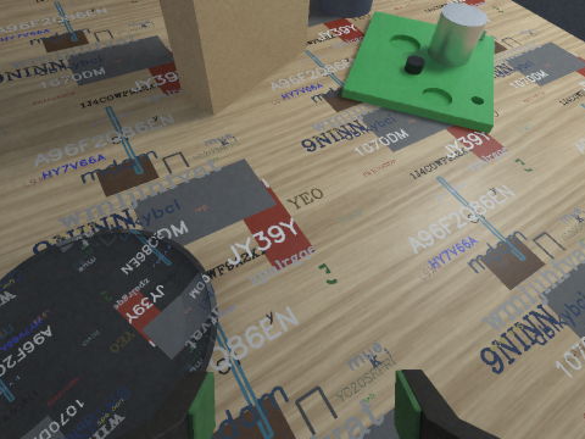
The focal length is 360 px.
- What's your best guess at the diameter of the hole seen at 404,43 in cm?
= 3.6
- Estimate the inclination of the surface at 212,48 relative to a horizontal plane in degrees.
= 90
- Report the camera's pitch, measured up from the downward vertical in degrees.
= 35
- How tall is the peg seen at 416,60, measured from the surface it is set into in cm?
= 1.0
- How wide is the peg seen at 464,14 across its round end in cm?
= 4.7
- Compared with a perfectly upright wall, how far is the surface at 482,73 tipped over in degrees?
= 90
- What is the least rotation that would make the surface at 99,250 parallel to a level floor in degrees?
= 20
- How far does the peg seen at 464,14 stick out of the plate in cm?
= 4.4
